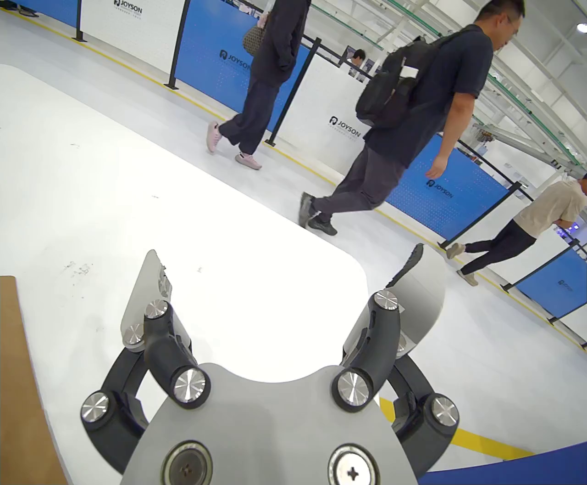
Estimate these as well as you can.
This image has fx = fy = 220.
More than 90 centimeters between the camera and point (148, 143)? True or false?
False
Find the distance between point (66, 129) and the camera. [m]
0.392 meters
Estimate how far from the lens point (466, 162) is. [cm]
244.4 centimeters
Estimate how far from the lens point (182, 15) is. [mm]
2178 millimeters
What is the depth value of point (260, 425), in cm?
5.3 centimeters
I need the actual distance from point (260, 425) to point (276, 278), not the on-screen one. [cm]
31.3 centimeters
